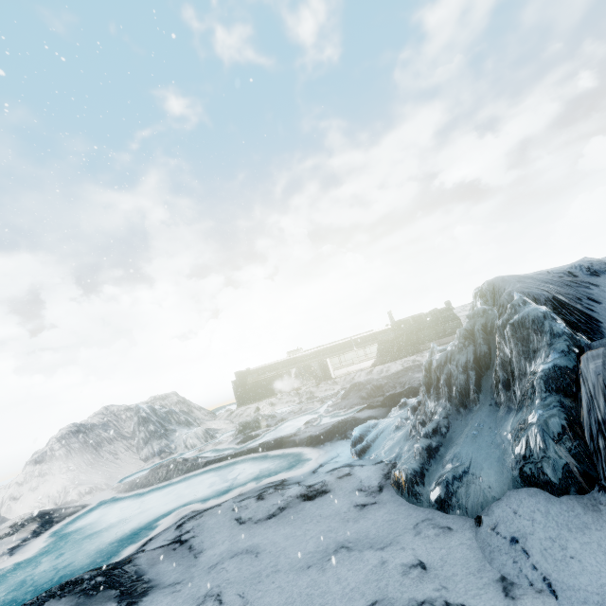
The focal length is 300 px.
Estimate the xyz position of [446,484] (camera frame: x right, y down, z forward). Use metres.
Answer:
(3.42, 4.33, 7.23)

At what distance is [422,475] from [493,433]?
2.12 metres

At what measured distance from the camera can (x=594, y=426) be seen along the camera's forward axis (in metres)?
5.22

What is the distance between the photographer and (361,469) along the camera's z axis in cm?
1066

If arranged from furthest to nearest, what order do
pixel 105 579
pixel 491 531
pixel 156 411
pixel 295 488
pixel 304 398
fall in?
pixel 304 398
pixel 156 411
pixel 295 488
pixel 105 579
pixel 491 531

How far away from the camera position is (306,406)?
2938 cm

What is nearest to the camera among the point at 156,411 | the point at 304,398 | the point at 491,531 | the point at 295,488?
the point at 491,531

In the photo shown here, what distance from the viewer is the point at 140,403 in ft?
118

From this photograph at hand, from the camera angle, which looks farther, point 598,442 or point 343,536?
point 343,536

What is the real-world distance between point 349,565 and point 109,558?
33.3 feet

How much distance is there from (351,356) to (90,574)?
1386 inches

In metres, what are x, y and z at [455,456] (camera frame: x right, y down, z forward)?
(3.83, 3.86, 7.59)

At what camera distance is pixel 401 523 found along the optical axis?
7.32m

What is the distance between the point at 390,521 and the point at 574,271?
1047cm

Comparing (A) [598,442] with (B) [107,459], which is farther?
(B) [107,459]

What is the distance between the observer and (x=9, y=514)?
67.4ft

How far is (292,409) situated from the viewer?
3216cm

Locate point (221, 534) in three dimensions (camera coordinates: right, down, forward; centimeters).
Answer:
(-254, 719, 941)

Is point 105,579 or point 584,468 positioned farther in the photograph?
point 105,579

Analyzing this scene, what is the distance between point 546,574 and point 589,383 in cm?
304

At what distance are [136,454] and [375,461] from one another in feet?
84.2

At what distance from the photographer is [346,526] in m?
7.86

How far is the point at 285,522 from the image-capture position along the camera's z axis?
8969mm
